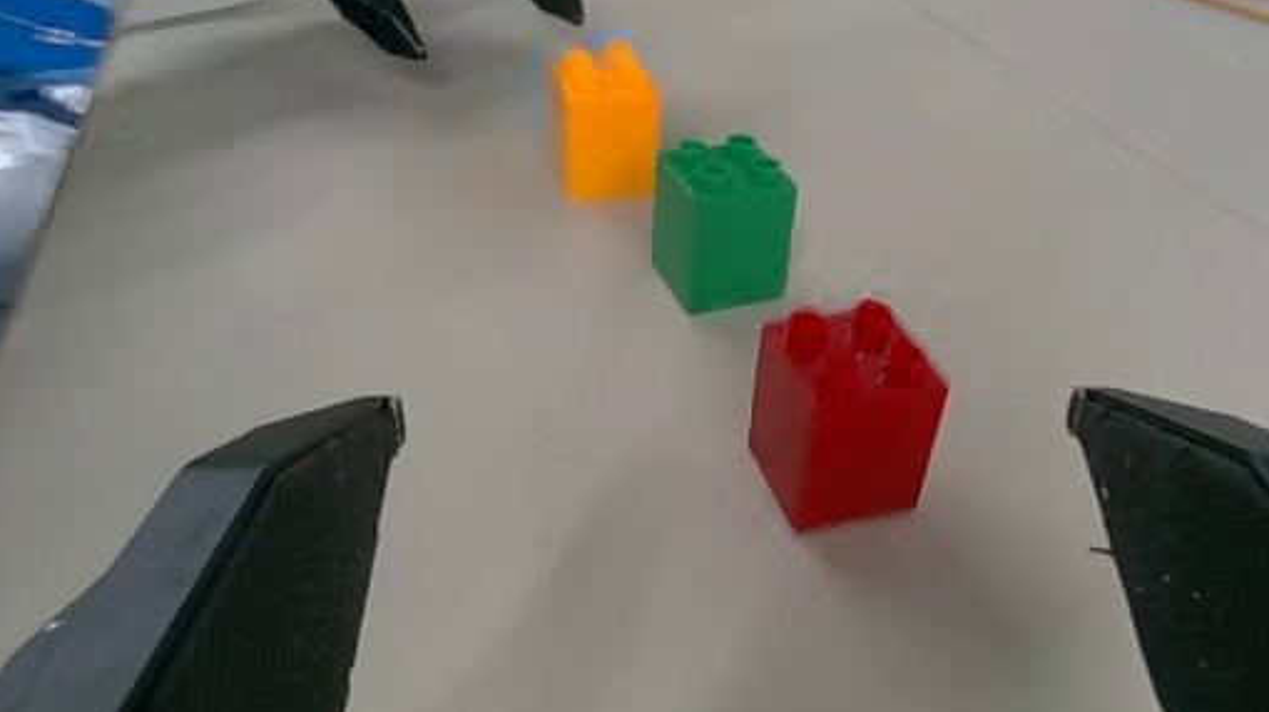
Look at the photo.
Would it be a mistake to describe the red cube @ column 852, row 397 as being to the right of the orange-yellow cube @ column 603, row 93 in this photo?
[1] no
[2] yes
[1]
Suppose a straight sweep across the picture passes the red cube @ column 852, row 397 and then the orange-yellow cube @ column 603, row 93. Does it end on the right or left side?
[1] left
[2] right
[1]
